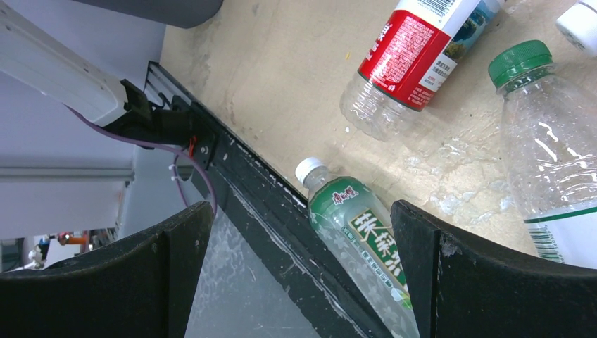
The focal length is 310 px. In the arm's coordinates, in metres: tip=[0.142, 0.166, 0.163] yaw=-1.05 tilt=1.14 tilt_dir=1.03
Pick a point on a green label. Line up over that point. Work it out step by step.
Green label: pixel (369, 228)
Going straight down, the gripper lands at: (437, 193)
Error right in the picture ≈ -0.032 m
Error up in the picture ≈ -0.026 m
Picture right, in the arm's axes = (cos(yaw), sin(yaw)) = (cos(-1.05), sin(-1.05)) = (0.498, -0.867)
Picture up, in the arm's axes = (-sin(yaw), cos(yaw)) = (0.867, 0.498)
Move = error right × picture right + error up × picture up = -0.032 × (0.498, -0.867) + (-0.026) × (0.867, 0.498) = (-0.038, 0.015) m
Target = tip + move = (0.142, 0.166) + (-0.038, 0.015) = (0.104, 0.181) m
Distance to move = √((-0.038)² + 0.015²) = 0.041 m
Already lined up (within 0.02 m)? 0.041 ≥ 0.02, so no
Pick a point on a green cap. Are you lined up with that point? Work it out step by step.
Green cap: pixel (527, 55)
Going straight down, the gripper lands at: (437, 193)
Error right in the picture ≈ 0.074 m
Error up in the picture ≈ 0.084 m
Picture right, in the arm's axes = (cos(yaw), sin(yaw)) = (cos(-1.05), sin(-1.05)) = (0.498, -0.867)
Picture up, in the arm's axes = (-sin(yaw), cos(yaw)) = (0.867, 0.498)
Move = error right × picture right + error up × picture up = 0.074 × (0.498, -0.867) + 0.084 × (0.867, 0.498) = (0.110, -0.022) m
Target = tip + move = (0.142, 0.166) + (0.110, -0.022) = (0.252, 0.144) m
Distance to move = √(0.110² + (-0.022)²) = 0.112 m
Lined up (within 0.02 m)? 0.112 ≥ 0.02, so no
